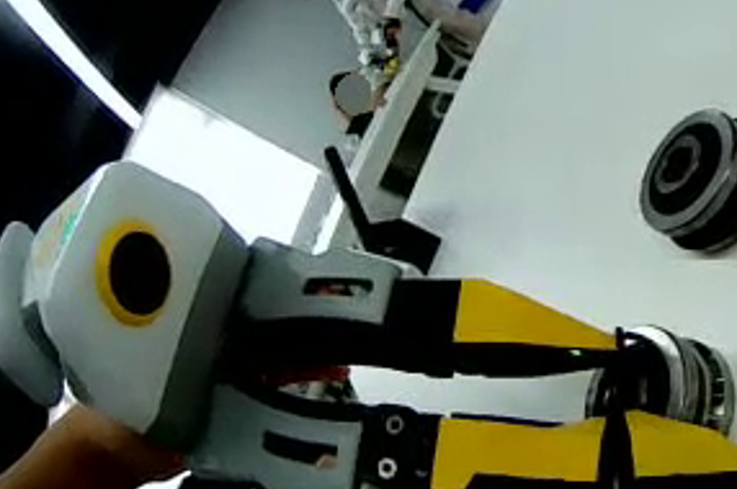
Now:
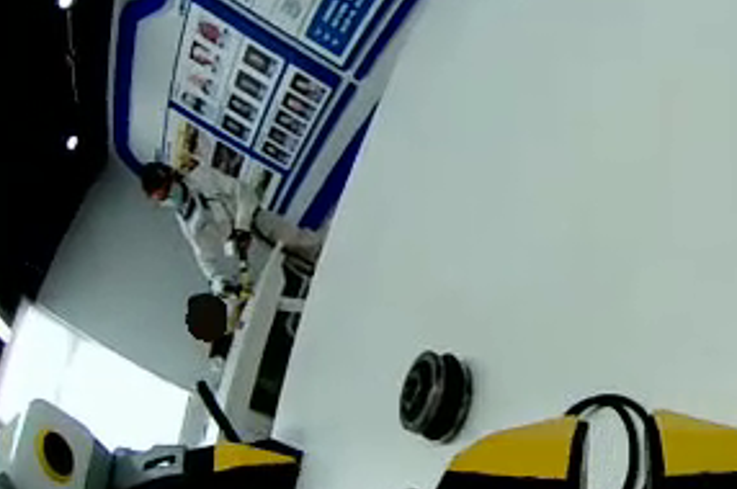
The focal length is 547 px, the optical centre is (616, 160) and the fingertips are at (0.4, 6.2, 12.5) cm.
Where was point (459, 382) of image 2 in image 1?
out of view
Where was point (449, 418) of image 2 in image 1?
[736, 218]
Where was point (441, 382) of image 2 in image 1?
out of view
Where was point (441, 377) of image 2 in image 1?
out of view
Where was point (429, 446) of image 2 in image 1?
[685, 258]
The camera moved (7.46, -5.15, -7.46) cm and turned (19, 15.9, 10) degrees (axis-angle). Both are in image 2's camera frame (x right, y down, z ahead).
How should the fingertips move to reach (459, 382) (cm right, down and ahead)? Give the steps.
Same point in image 1: out of view, so can't triangulate
Estimated depth ≈ 22.6 cm
Right of the camera ≈ -7.1 cm
Down from the camera ≈ 10.0 cm
From the fingertips = (right, down, depth) - fingertips = (-7.1, 10.0, 22.6) - (0.4, 6.2, 12.5) = (-7.5, 3.8, 10.1) cm
Between the fingers? no
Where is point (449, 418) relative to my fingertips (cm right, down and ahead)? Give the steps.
Same point in image 1: (736, 218)
Lens distortion: too large to triangulate
Estimated depth ≈ 21.7 cm
Right of the camera ≈ -7.4 cm
Down from the camera ≈ 11.5 cm
From the fingertips = (right, down, depth) - fingertips = (-7.4, 11.5, 21.7) - (0.4, 6.2, 12.5) = (-7.8, 5.3, 9.2) cm
Between the fingers? no
